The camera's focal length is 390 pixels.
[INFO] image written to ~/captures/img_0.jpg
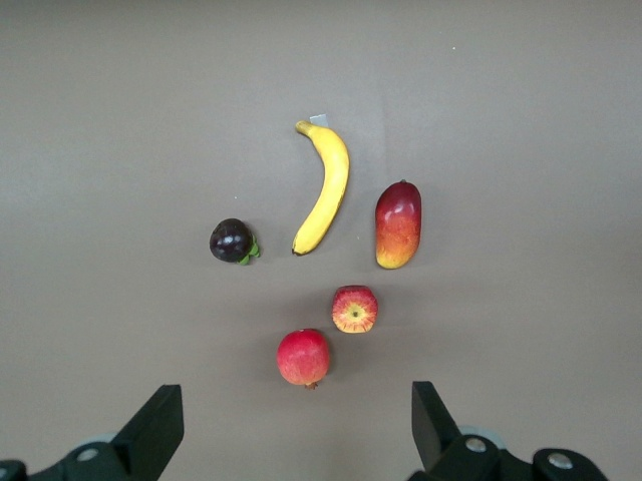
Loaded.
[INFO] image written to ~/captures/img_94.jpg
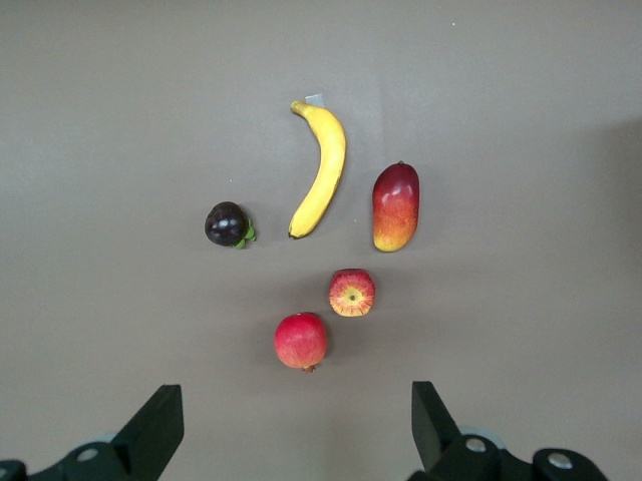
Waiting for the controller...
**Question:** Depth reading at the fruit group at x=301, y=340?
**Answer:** Roughly 53.4 cm

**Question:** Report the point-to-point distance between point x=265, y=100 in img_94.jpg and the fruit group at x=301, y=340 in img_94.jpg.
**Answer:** Roughly 34.1 cm

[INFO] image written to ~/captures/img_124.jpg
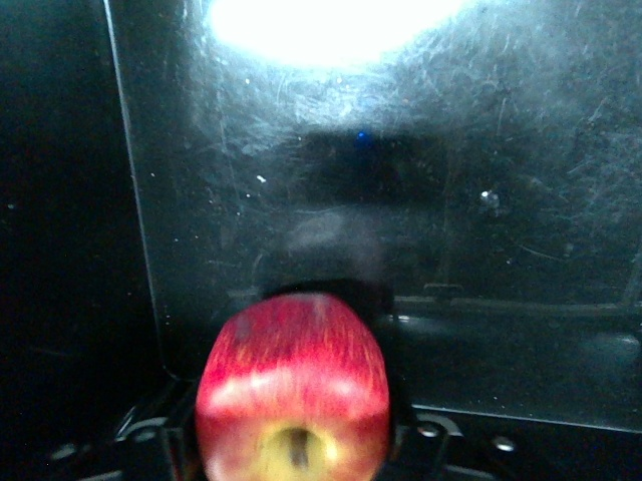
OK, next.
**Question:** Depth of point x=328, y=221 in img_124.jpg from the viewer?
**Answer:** Roughly 16.4 cm

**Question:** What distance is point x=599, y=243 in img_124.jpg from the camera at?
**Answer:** Roughly 15.3 cm

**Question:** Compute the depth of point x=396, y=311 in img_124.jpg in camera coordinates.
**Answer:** Roughly 17.7 cm

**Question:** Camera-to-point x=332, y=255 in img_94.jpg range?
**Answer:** Roughly 58.0 cm

